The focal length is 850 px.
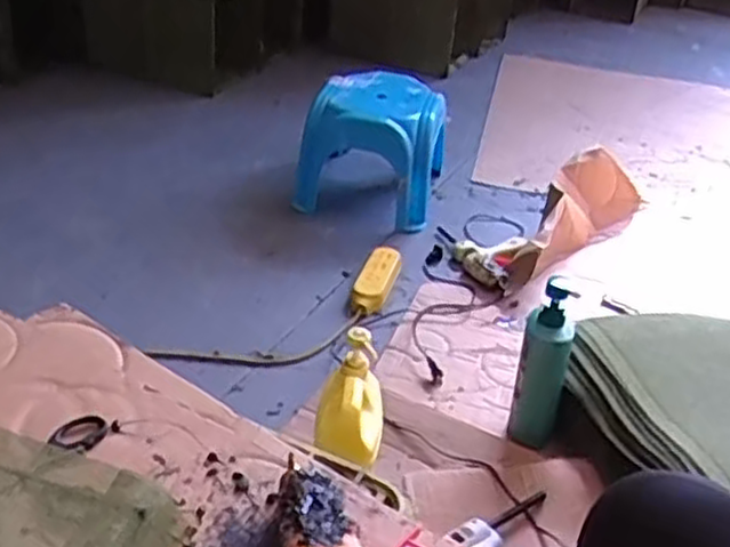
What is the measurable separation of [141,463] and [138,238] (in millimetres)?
989

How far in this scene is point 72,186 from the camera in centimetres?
170.2

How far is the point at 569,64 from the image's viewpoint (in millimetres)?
2524

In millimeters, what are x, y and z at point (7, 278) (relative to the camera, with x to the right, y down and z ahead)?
(-596, 8, 1427)

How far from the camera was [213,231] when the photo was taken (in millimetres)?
1659

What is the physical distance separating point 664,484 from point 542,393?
59.9cm

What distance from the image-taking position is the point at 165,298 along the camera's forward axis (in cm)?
146.9

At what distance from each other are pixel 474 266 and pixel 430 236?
0.491 ft

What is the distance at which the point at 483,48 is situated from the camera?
268.4cm

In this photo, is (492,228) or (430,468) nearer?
(430,468)

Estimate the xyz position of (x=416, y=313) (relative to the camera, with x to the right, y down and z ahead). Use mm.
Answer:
(89, 69, 1462)

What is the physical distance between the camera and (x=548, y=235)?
1548mm

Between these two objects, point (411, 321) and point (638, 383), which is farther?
point (411, 321)

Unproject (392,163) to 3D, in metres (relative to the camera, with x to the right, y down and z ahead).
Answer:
(0.054, -0.215, 1.662)

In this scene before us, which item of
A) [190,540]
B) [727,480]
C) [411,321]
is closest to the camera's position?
[190,540]

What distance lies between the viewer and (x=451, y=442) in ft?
3.809

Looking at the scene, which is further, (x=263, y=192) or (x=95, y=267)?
(x=263, y=192)

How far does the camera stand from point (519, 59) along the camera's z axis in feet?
8.212

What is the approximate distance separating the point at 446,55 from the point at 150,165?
117.1cm

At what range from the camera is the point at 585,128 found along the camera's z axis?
2171mm

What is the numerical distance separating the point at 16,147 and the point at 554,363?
1291mm

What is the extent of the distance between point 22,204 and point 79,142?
0.331 meters

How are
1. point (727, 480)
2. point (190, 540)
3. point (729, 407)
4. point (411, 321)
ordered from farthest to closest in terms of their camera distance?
1. point (411, 321)
2. point (729, 407)
3. point (727, 480)
4. point (190, 540)
